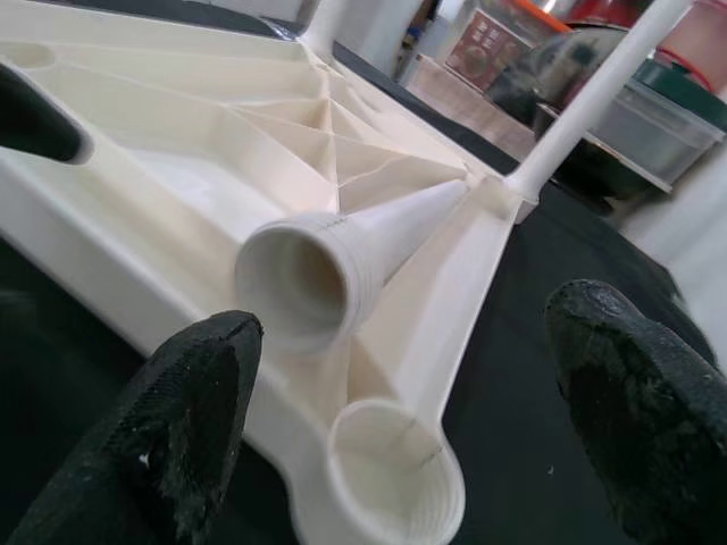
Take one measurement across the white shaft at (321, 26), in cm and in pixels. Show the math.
Physical size ≈ 3.5 cm
Endpoints: (310, 23), (337, 31)
Size in the image = √((337 − 310)² + (31 − 23)²) = 28 px
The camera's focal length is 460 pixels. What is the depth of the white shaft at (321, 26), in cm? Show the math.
Depth = focal length × physical size ÷ size in the image = 460 × 3.5 ÷ 28 = 57.5 cm
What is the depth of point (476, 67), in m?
1.32
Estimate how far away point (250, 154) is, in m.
0.29
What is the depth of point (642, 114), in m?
0.99
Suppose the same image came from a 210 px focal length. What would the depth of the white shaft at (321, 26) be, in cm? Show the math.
Depth = focal length × physical size ÷ size in the image = 210 × 3.5 ÷ 28 = 26.2 cm
